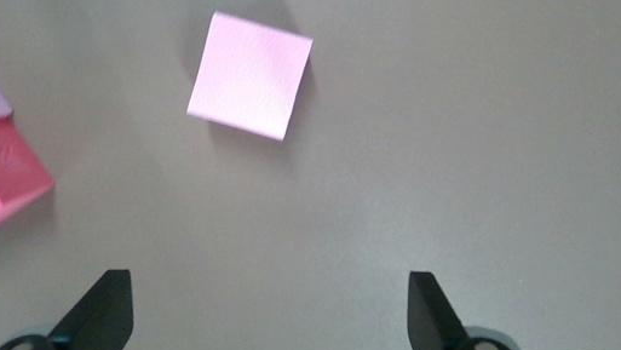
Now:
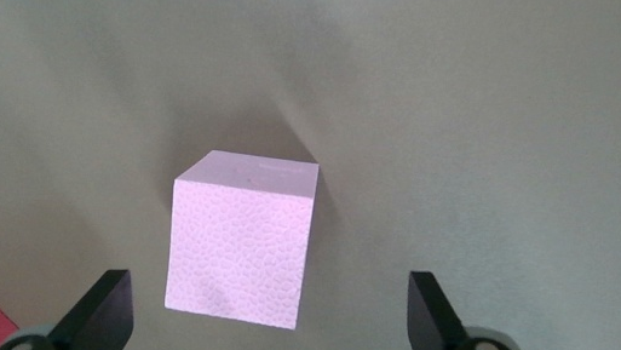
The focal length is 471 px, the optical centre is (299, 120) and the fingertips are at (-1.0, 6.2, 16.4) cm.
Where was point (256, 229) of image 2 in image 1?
[269, 54]
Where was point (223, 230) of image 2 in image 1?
[246, 51]
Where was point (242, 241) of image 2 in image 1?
[259, 61]
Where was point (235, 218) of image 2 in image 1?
[255, 45]
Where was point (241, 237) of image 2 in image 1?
[259, 58]
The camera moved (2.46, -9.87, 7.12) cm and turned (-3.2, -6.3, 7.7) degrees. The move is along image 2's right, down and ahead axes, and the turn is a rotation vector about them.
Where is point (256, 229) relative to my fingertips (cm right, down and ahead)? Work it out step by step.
Match in image 1: (269, 54)
Lens distortion: small
With the camera's turn undone = (269, 54) rotated by (3.2, 6.3, -7.7) degrees = (310, 28)
Disparity in y = 28 − 229 = -201 px
Pixels from centre = 28 − 120 = -92 px
Depth = (focal length × move down − pixels from centre × move ahead) ÷ disparity = (471 × (-9.87) − (-92) × 7.12) ÷ (-201) = (-4648.77 − (-655.04)) ÷ (-201) = -3993.73 ÷ (-201) = 19.9 cm
Right of the camera = (x − centre x) × depth ÷ focal length = (256 − 299) × 19.9 ÷ 471 = -1.8 cm
Down from the camera = (y − centre y) × depth ÷ focal length = (229 − 120) × 19.9 ÷ 471 = 4.6 cm
From the fingertips = (right, down, depth) − fingertips = (-1.8, 4.6, 19.9) − (-1.0, 6.2, 16.4) = (-0.8, -1.6, 3.5) cm
Between the fingers? no
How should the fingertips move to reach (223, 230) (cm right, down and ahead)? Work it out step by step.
Match in image 1: (246, 51)
Lens distortion: small
With the camera's turn undone = (246, 51) rotated by (3.2, 6.3, -7.7) degrees = (287, 29)
Disparity in y = 29 − 230 = -201 px
Pixels from centre = 29 − 120 = -91 px
Depth = (focal length × move down − pixels from centre × move ahead) ÷ disparity = (471 × (-9.87) − (-91) × 7.12) ÷ (-201) = (-4648.77 − (-647.92)) ÷ (-201) = -4000.85 ÷ (-201) = 19.9 cm
Right of the camera = (x − centre x) × depth ÷ focal length = (223 − 299) × 19.9 ÷ 471 = -3.2 cm
Down from the camera = (y − centre y) × depth ÷ focal length = (230 − 120) × 19.9 ÷ 471 = 4.6 cm
From the fingertips = (right, down, depth) − fingertips = (-3.2, 4.6, 19.9) − (-1.0, 6.2, 16.4) = (-2.2, -1.6, 3.5) cm
Between the fingers? no
